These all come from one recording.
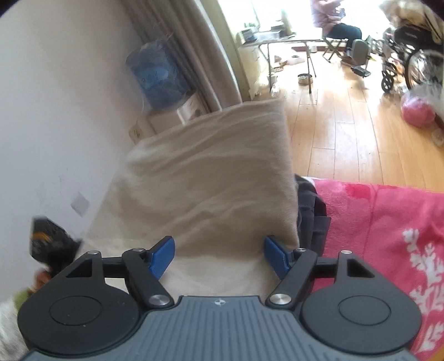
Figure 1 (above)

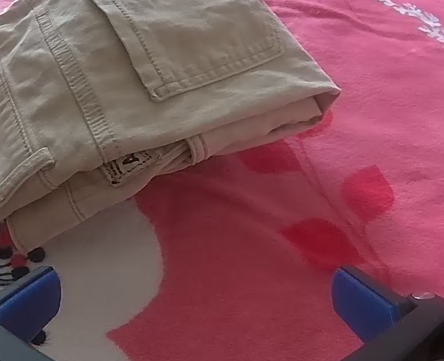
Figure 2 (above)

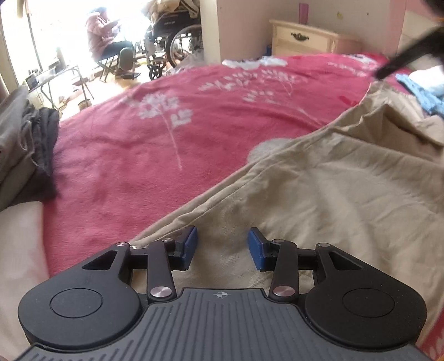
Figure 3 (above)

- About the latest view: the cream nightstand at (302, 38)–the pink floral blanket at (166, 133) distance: 1.247 metres
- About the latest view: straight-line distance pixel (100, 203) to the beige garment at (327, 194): 0.231 metres
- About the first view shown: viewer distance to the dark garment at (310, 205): 0.223 metres
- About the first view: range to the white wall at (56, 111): 0.622 metres
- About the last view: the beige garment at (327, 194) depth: 0.175 metres
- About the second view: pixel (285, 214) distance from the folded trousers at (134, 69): 0.128 metres
